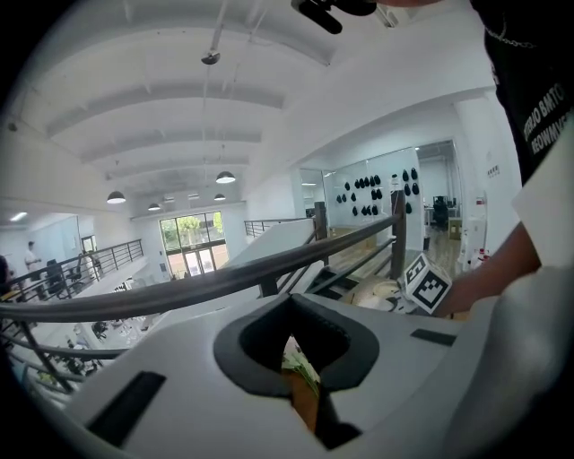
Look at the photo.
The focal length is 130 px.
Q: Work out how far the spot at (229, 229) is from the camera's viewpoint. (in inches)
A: 246.0
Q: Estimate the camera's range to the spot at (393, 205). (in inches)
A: 51.8
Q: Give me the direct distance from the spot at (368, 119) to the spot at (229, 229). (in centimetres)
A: 644.4
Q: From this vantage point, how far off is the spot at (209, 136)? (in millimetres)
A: 3098
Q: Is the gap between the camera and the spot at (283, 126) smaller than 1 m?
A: No.
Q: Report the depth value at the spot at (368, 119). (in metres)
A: 1.288
